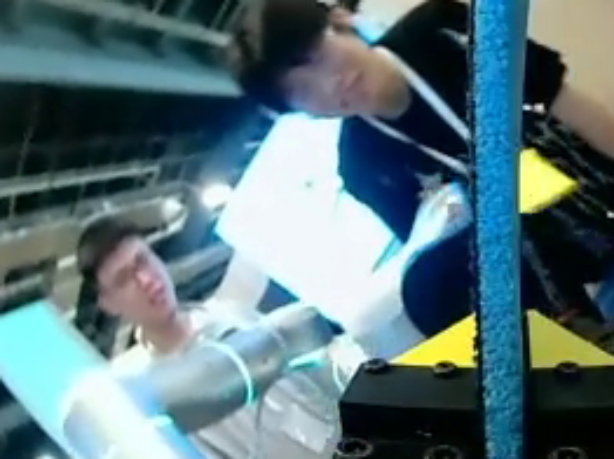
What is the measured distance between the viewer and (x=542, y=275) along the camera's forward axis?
0.261m

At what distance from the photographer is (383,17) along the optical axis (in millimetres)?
1930

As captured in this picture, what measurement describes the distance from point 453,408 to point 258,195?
1.968 m

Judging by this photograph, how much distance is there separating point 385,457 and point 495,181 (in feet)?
0.160

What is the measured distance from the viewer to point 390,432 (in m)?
0.080

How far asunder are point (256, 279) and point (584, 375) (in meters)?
2.719

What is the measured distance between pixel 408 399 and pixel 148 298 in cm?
103.6

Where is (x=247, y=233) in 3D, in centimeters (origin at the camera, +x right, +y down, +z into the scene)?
(-25.3, 2.0, 206.7)

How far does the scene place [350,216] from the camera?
1.928 meters

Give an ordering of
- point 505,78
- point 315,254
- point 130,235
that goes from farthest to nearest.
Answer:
point 315,254
point 130,235
point 505,78

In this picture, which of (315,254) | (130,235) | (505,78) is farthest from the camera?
(315,254)

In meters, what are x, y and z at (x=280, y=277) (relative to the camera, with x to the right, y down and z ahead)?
(-0.119, 0.197, 2.059)

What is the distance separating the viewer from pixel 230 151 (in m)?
6.505

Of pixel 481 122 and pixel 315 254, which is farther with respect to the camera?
pixel 315 254

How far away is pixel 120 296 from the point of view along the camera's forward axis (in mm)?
1030

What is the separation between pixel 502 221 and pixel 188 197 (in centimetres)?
699.9

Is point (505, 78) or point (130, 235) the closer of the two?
point (505, 78)

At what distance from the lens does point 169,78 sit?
5.372 meters

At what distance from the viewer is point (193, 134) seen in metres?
6.481

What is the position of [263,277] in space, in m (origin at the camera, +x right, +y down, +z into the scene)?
(-0.249, 0.264, 2.737)

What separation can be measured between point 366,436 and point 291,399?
3.240 ft

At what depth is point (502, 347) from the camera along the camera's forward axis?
0.228 ft
